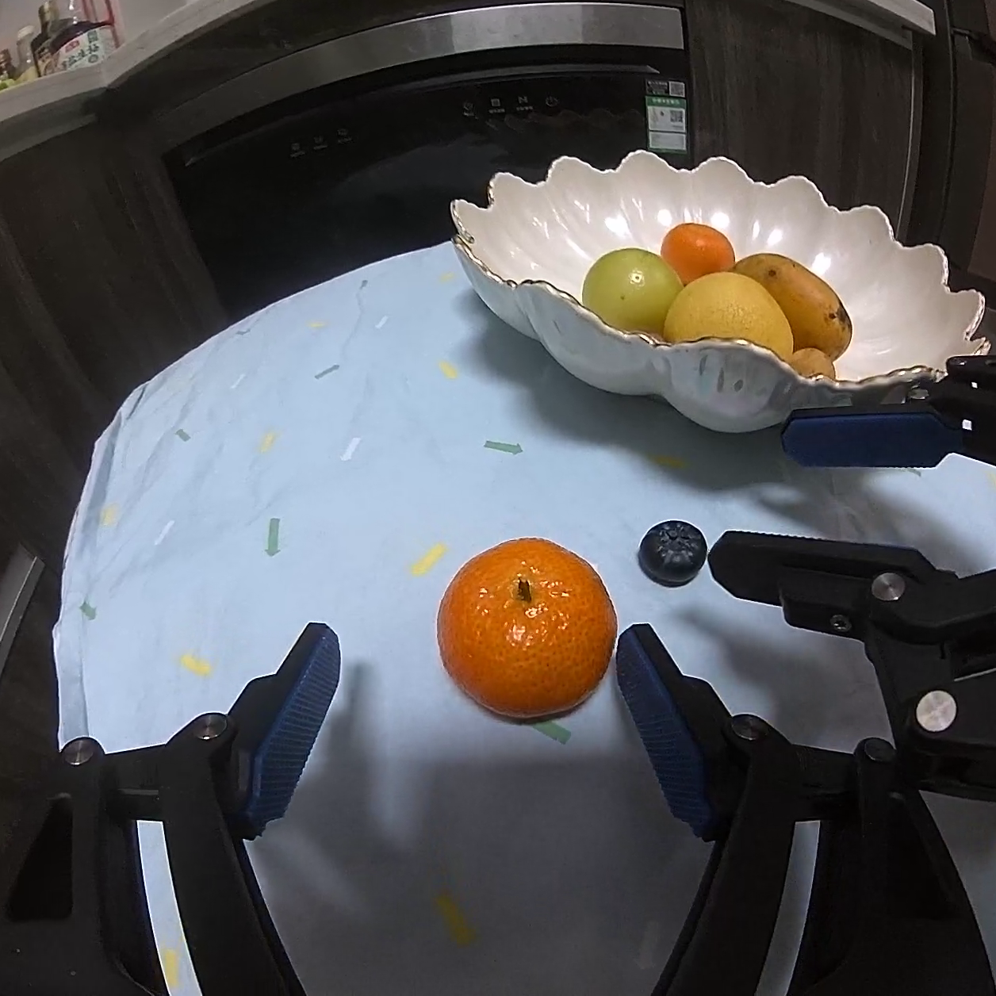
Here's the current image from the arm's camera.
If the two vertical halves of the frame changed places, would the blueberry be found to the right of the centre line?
No
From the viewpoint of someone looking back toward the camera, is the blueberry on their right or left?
Left
